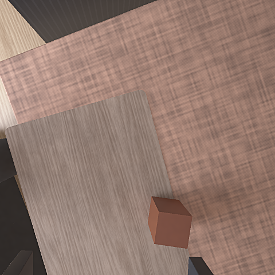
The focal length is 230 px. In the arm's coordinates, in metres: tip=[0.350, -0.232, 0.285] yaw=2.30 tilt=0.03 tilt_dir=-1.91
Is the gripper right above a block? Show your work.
Block: at (169, 222)
Where the gripper would land: (115, 167)
Offset right in the image ≈ 0.066 m
Offset up in the image ≈ -0.052 m
Image right, in the arm's axes = (cos(yaw), sin(yaw)) = (cos(2.30), sin(2.30)) = (-0.666, 0.746)
Image up, in the arm's axes = (-sin(yaw), cos(yaw)) = (-0.746, -0.666)
Move = offset right × image right + offset up × image up = 0.066 × (-0.666, 0.746) + (-0.052) × (-0.746, -0.666) = (-0.005, 0.084) m
Target = tip + move = (0.350, -0.232) + (-0.005, 0.084) = (0.345, -0.148) m
Length of the move = √((-0.005)² + 0.084²) = 0.084 m
Lined up (within 0.02 m)? 0.084 ≥ 0.02, so no
